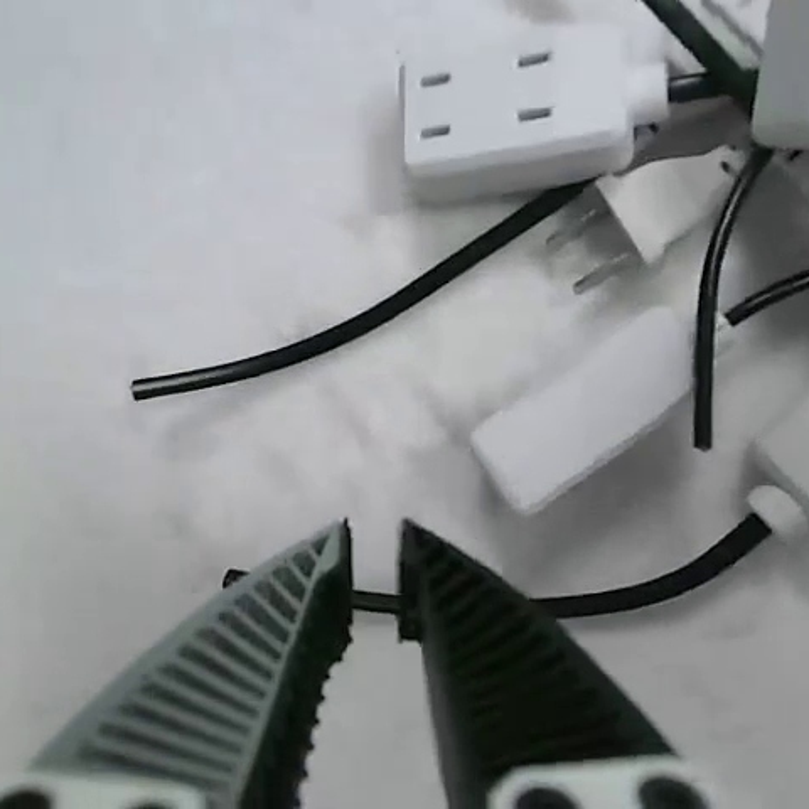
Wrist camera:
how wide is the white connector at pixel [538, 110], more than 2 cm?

Yes.

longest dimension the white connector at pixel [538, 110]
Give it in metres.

~0.056 m.

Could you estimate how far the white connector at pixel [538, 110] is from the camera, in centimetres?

~16.2 cm.

